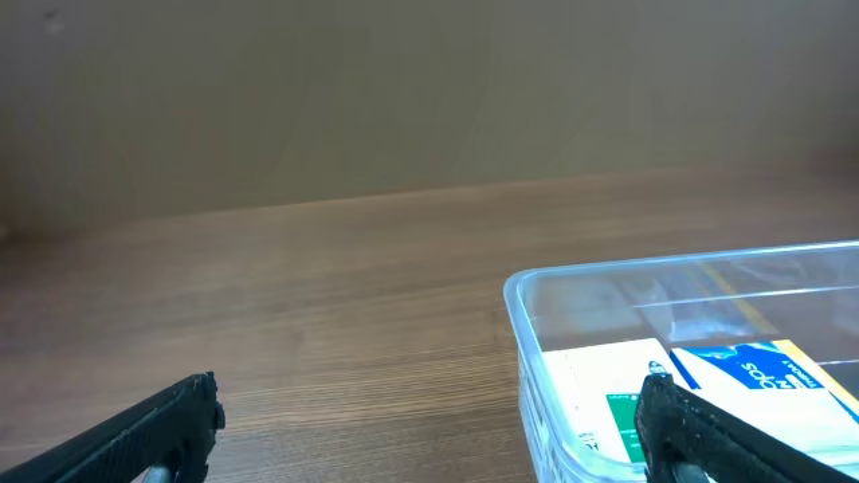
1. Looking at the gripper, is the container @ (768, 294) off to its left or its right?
right
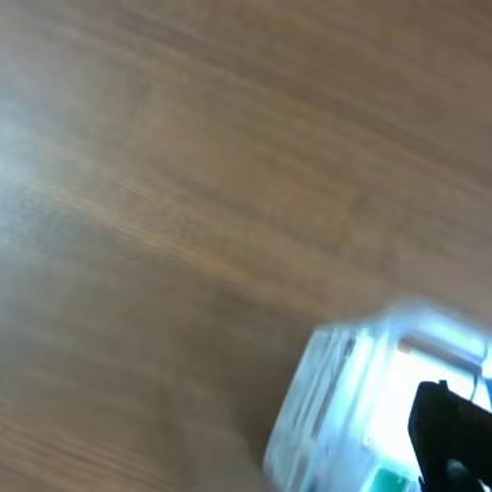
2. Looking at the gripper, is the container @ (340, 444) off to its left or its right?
right
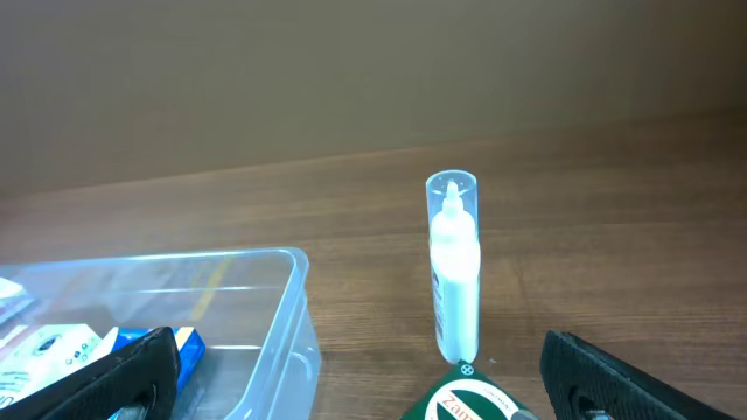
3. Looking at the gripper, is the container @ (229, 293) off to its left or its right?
left
